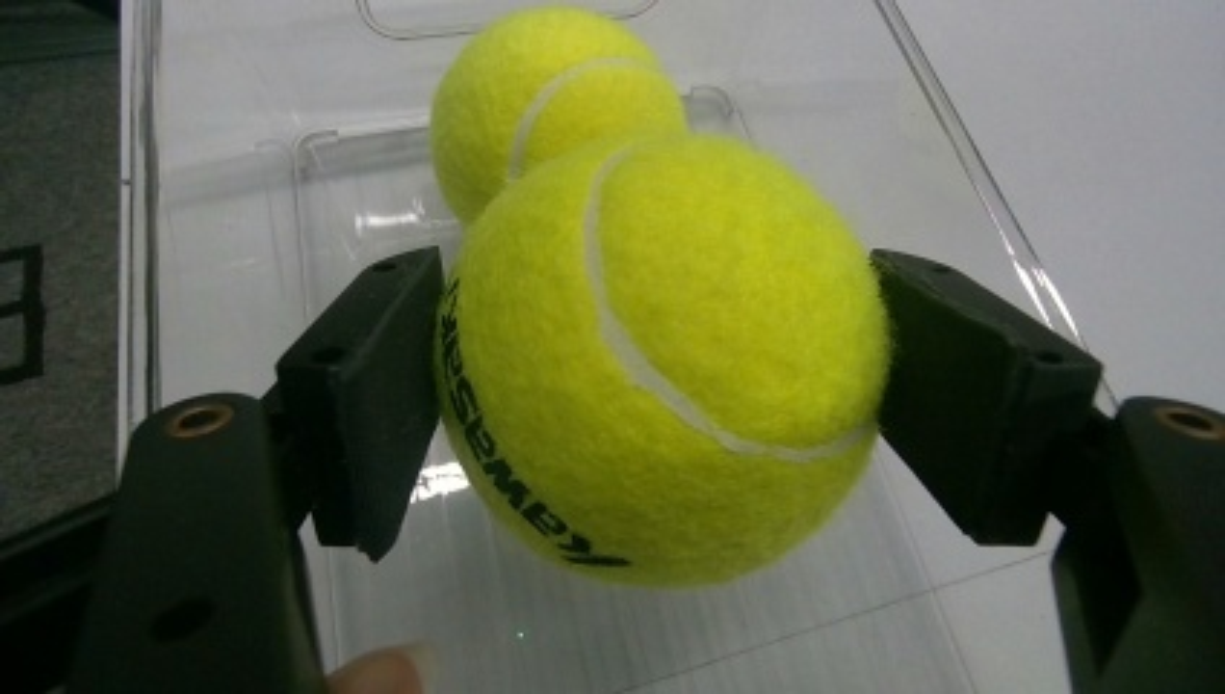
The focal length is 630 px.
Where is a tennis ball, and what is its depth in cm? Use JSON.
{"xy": [660, 354], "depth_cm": 7.6}
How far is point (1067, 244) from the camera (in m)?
0.22
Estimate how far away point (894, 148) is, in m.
0.23
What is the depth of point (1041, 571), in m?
0.17
